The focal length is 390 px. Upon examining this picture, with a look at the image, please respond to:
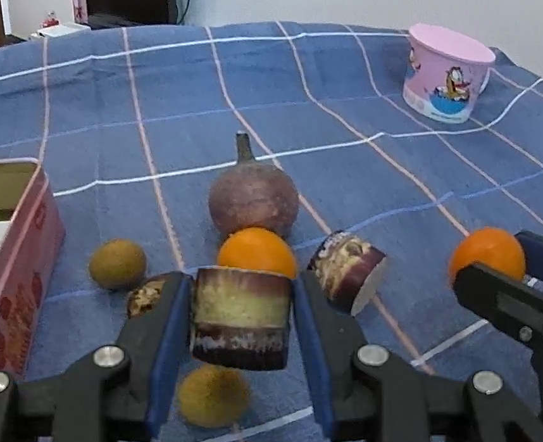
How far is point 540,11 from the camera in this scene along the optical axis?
0.720m

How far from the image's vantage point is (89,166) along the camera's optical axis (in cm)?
26.3

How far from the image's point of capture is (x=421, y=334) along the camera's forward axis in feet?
0.587

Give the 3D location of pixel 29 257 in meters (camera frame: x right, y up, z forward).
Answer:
(-0.116, -0.020, 0.160)

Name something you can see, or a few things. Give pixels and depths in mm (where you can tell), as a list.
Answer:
- blue checked cloth [378,157]: 301 mm
- dark fruit [145,300]
- pink tin [24,259]: 155 mm

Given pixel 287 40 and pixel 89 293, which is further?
pixel 287 40

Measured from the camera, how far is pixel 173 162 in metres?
0.277

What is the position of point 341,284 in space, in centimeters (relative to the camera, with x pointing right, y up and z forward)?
(3.2, -2.9, 17.5)

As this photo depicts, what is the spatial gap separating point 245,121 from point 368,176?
0.123 metres

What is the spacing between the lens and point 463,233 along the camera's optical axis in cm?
23.7

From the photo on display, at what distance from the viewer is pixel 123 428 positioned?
6.6 centimetres

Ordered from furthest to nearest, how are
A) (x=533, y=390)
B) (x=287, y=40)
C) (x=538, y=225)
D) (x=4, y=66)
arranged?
(x=287, y=40), (x=4, y=66), (x=538, y=225), (x=533, y=390)

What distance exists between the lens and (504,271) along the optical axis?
0.134 metres

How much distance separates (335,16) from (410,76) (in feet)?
2.959

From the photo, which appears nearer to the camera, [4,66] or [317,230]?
[317,230]

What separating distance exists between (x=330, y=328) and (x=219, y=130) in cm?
25.6

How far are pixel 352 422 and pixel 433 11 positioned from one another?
1154mm

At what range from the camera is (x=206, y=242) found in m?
0.218
